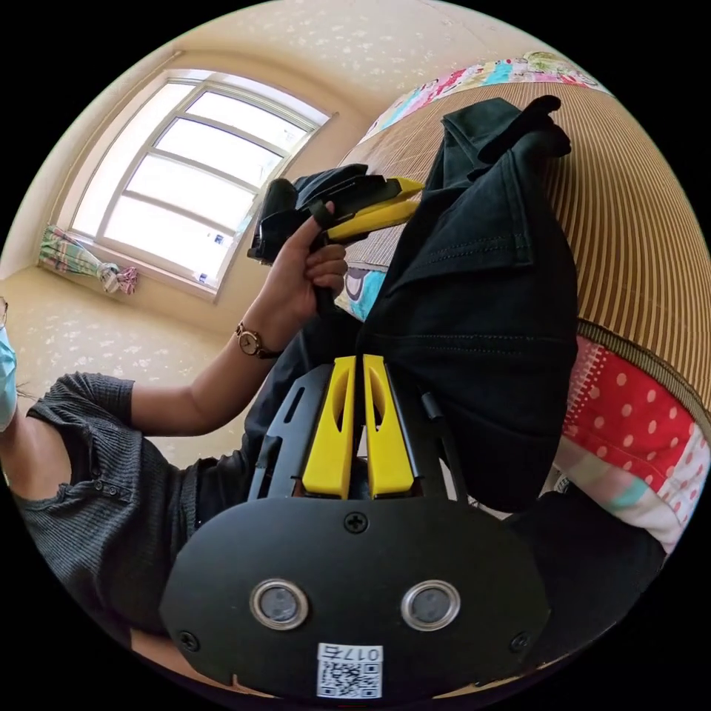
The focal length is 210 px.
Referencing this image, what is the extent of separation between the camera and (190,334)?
1324 millimetres

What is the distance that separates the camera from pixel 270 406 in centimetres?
39.8

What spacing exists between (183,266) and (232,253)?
0.489 meters

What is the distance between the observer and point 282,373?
1.403ft

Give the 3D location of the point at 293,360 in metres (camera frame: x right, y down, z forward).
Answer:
(-0.134, -0.005, 0.430)

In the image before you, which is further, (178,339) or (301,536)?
(178,339)

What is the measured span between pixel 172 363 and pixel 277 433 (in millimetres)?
1379

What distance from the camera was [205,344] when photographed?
4.441 feet

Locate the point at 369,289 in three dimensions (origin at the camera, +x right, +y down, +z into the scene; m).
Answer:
(0.021, -0.115, 0.313)

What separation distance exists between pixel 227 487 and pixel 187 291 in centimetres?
172.9

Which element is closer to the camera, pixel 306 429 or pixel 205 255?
pixel 306 429

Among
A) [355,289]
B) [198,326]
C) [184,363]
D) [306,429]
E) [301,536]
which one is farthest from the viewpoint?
[198,326]

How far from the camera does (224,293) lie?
143.9 cm

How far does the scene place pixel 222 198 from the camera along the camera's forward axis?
1172mm

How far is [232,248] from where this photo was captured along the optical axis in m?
1.325

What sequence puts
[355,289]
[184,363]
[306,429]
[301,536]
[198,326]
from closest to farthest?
[301,536] → [306,429] → [355,289] → [184,363] → [198,326]

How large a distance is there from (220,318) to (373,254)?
5.535ft

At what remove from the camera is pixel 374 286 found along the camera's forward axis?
30.5 cm

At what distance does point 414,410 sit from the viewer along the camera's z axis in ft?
0.271

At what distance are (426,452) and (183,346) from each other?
1638 millimetres

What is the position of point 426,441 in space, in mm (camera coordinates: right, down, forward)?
(26, 29, 71)

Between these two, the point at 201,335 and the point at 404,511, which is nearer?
the point at 404,511

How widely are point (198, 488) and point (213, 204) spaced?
78.30 inches
